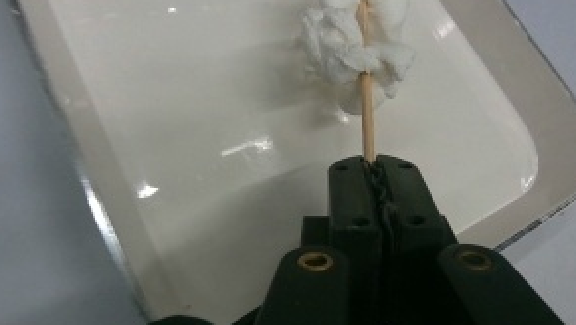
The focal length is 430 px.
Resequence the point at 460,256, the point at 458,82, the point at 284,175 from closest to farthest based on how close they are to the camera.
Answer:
the point at 460,256 < the point at 284,175 < the point at 458,82

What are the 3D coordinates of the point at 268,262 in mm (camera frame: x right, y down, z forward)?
(-5, 26, 112)

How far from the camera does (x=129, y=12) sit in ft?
0.44

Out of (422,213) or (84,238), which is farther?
(84,238)

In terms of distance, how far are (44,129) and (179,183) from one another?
0.118 ft

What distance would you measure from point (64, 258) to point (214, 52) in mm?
71

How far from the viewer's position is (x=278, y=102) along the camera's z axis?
0.13 metres

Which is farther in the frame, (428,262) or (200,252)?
(200,252)

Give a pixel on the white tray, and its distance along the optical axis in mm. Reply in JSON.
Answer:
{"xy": [543, 90], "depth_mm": 147}

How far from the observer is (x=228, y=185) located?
0.388 feet

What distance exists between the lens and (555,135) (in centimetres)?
14.5

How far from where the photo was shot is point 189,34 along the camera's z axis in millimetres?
137

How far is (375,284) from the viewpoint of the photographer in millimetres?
75

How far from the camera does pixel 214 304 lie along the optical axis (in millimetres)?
104

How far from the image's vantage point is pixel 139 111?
0.12 m

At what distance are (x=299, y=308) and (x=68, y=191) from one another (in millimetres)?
75

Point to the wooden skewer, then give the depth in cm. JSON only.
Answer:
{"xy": [365, 119], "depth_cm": 10.2}

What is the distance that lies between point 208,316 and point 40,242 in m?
0.04

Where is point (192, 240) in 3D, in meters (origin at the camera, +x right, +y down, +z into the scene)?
(-0.024, 0.020, 0.110)
